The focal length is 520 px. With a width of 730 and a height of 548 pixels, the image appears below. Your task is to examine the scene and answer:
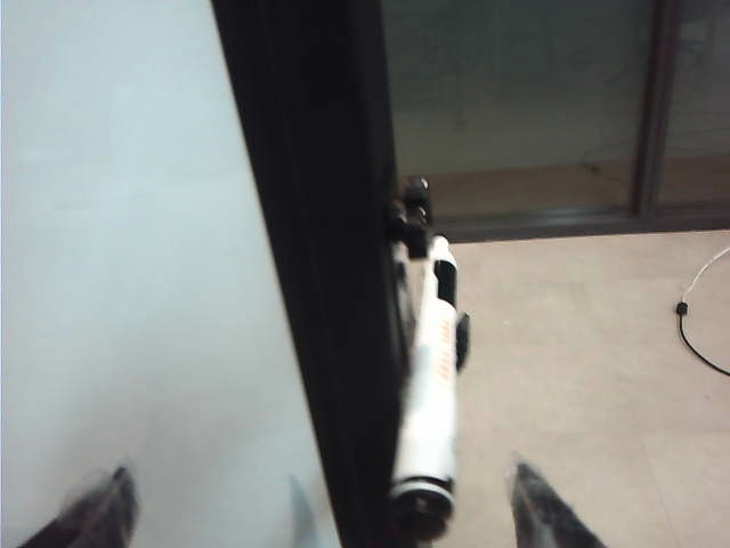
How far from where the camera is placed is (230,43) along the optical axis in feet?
0.409

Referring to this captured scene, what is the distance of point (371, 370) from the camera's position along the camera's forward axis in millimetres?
159

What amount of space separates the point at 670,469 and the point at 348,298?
1.262 m

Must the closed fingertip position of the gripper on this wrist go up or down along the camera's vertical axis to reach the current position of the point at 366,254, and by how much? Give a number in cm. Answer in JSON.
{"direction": "up", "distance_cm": 4.2}

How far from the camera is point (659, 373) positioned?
139.0 cm

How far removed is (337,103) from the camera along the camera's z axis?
0.118m

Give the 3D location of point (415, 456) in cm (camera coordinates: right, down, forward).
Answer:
(1.1, 4.6, 13.1)

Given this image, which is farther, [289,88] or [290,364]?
[290,364]

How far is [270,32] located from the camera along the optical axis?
11.5cm

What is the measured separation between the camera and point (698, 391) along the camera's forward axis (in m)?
1.332

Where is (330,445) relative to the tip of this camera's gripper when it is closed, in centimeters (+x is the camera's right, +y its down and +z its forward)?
(-0.7, 2.8, 9.9)

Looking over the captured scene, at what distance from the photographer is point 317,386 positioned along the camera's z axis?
0.178m

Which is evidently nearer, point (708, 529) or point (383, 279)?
point (383, 279)

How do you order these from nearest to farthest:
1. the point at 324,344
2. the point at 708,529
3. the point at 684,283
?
the point at 324,344, the point at 708,529, the point at 684,283

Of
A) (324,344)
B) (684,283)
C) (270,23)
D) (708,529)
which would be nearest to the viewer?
(270,23)

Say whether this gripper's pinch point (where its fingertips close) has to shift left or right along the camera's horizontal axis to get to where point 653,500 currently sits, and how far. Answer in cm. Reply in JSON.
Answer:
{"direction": "right", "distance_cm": 59.0}

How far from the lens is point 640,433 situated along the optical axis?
48.33 inches

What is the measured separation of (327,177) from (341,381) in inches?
2.69

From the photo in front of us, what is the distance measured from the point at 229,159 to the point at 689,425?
4.630 ft

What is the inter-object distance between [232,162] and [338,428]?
0.098m

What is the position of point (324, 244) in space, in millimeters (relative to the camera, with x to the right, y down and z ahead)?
(-13, -7, 138)

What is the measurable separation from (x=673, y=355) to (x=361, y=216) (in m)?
1.578

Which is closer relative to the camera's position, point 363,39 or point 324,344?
point 363,39

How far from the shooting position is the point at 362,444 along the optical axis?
0.584 feet

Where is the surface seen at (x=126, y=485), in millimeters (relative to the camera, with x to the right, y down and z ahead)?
(-43, 37, 91)

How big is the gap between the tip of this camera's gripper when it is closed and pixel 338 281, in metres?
0.059

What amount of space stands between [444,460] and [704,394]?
58.02 inches
